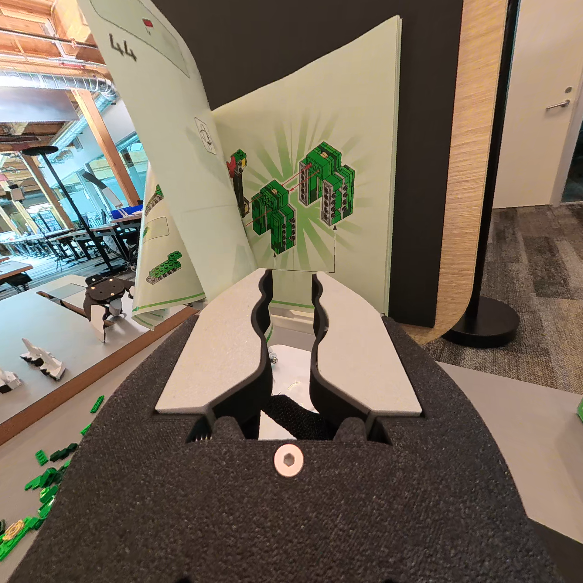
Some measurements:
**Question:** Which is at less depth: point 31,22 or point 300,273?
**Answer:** Point 300,273

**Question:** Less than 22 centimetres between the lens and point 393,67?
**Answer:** Yes

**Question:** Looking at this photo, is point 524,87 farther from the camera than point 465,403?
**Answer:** Yes

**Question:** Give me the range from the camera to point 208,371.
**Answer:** 7.2 centimetres

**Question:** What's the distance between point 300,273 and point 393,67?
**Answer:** 13.8 centimetres

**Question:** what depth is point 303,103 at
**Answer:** 17.3 centimetres

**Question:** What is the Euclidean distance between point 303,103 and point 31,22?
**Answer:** 576.5 centimetres

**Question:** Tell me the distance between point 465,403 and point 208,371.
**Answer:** 7.1 centimetres

